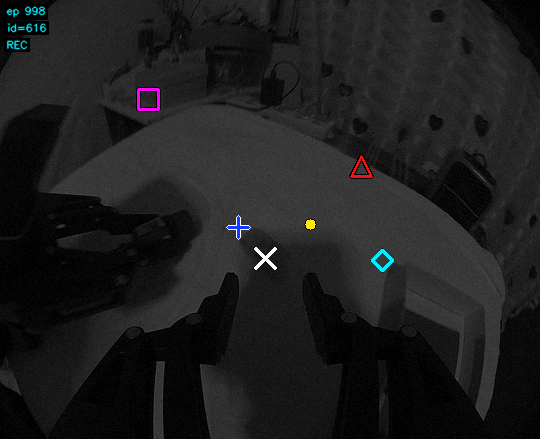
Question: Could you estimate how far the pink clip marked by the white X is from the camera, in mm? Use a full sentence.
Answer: The pink clip marked by the white X sits 169 mm from the camera.

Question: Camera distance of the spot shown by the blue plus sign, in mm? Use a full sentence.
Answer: The distance from the camera to the spot shown by the blue plus sign is 199 mm.

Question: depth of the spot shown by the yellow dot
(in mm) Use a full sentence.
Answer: Relative to the camera, the spot shown by the yellow dot sits at a depth of 213 mm.

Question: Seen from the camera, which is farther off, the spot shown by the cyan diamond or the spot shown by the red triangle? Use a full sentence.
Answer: Of the spot shown by the cyan diamond and the spot shown by the red triangle, the camera is farther from the spot shown by the red triangle.

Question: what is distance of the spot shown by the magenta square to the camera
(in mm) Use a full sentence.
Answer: The range from the camera to the spot shown by the magenta square is 467 mm.

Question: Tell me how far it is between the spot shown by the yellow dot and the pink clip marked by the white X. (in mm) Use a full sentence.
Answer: The Euclidean distance from the spot shown by the yellow dot to the pink clip marked by the white X measures 70 mm.

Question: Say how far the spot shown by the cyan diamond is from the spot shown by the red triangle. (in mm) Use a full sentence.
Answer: A straight line from the spot shown by the cyan diamond to the spot shown by the red triangle would be 171 mm long.

